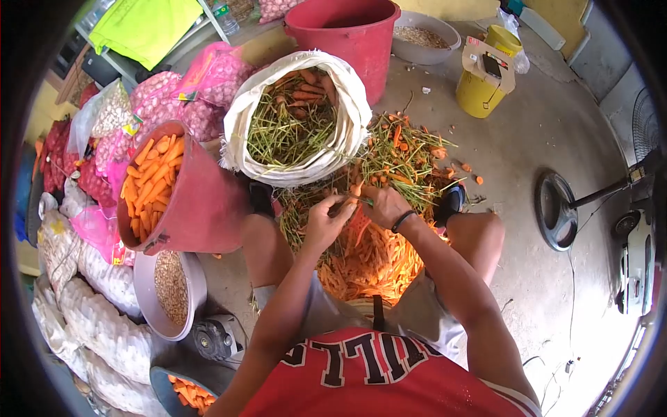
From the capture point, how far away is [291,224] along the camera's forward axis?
0.926 metres

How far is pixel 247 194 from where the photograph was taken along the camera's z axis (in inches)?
35.99

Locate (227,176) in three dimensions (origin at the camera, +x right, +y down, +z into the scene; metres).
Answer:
(-0.451, -0.148, 0.746)

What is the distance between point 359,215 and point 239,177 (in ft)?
2.029

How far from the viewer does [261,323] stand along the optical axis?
335mm

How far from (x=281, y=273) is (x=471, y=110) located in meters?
1.191

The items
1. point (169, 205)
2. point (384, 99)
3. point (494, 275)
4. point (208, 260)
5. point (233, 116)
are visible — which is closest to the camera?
point (169, 205)

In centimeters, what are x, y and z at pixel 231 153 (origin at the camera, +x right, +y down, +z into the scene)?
(-40.9, -22.5, 69.8)

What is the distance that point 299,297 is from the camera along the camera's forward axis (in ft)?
1.303

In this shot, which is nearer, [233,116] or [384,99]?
[233,116]

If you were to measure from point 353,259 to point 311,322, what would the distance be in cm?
25.1

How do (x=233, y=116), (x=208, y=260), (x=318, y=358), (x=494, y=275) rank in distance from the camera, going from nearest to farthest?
1. (x=318, y=358)
2. (x=233, y=116)
3. (x=494, y=275)
4. (x=208, y=260)

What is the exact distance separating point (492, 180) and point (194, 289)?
1.585 meters

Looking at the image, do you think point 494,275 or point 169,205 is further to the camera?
point 494,275

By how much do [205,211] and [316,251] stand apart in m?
0.463

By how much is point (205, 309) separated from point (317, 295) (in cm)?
80.4

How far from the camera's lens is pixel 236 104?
564mm

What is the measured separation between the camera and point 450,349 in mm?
362

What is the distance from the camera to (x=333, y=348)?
33.3 centimetres

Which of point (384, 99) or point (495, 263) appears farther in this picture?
point (384, 99)

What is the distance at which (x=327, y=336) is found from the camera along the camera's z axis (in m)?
0.370

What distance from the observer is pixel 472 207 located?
0.903 meters

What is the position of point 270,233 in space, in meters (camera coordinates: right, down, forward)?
(-0.168, 0.043, 0.480)
